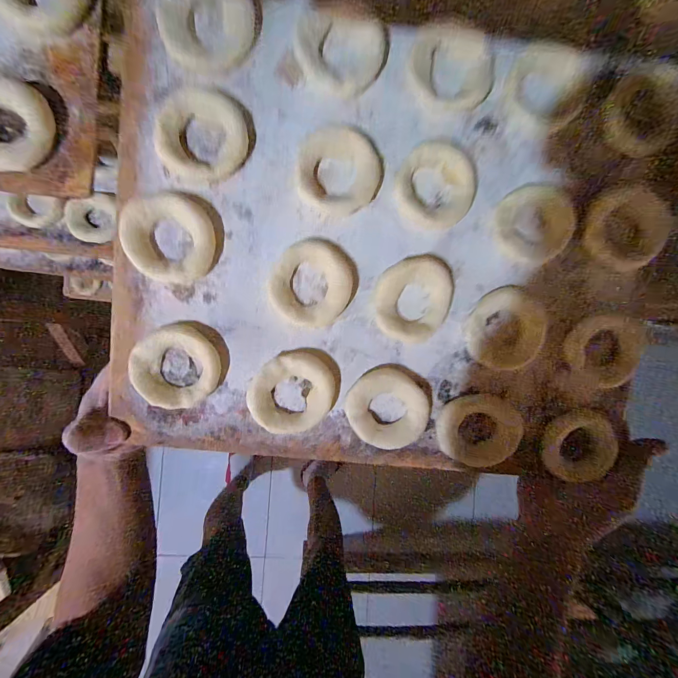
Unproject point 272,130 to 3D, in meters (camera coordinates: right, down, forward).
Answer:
(-0.050, -0.155, 0.234)

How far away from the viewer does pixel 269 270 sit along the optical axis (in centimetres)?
24.4

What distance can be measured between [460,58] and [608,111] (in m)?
0.117

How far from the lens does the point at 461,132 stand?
9.45 inches

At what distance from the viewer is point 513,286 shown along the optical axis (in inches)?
9.80

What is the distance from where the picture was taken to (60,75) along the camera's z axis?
0.730 feet

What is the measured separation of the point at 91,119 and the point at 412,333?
0.280m

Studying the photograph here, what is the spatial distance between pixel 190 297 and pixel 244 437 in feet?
0.388

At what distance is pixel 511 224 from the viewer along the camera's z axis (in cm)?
24.2

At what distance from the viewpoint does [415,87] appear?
235 millimetres

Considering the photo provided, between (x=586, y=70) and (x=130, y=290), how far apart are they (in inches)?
14.86

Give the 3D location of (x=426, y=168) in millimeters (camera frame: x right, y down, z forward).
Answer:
(66, -129, 237)

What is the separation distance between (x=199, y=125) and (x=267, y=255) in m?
0.102

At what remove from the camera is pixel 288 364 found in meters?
0.239

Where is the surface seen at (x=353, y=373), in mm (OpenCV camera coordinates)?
(12, 28, 256)

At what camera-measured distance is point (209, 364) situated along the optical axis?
246 mm

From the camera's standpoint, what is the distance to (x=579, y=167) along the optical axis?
0.776 feet

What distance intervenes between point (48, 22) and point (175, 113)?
10.4 centimetres
